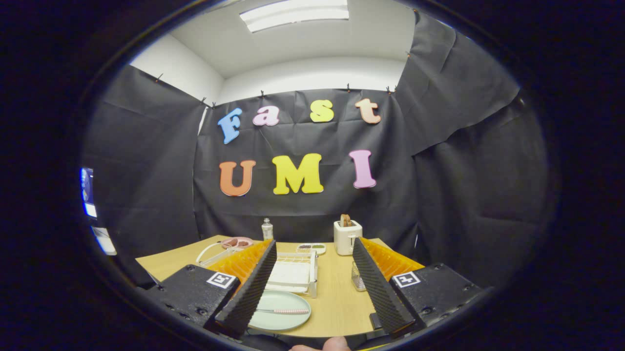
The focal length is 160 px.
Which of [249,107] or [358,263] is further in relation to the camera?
[249,107]

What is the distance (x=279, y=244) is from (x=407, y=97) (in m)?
1.44

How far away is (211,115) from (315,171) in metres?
1.16

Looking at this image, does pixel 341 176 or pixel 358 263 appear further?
pixel 341 176

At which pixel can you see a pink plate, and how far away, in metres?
(238,242), 0.809 metres

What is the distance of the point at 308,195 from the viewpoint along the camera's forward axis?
99.6cm

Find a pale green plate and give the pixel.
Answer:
(273, 322)

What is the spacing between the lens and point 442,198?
65.6 centimetres

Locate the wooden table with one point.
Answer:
[337,302]

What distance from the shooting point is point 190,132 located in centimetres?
94.9

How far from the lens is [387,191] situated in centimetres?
97.1

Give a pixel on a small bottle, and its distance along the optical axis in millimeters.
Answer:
[267, 229], 770 millimeters

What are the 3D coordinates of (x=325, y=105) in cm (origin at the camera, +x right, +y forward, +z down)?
(6.3, 106.2, -64.4)

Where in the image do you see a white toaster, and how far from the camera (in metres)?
[347, 236], 0.678 metres

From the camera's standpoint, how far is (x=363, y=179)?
990 millimetres

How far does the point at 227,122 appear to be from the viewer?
1075 mm

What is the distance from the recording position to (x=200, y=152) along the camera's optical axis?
1021mm

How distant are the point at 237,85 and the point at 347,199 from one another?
1906 mm

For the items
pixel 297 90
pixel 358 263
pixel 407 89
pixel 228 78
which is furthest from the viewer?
pixel 228 78

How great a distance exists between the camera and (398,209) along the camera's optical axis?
3.072ft

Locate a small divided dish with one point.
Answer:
(311, 248)

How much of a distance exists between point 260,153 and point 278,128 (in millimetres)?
244

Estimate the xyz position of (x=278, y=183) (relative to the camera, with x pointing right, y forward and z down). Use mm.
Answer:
(-256, 1013, 24)
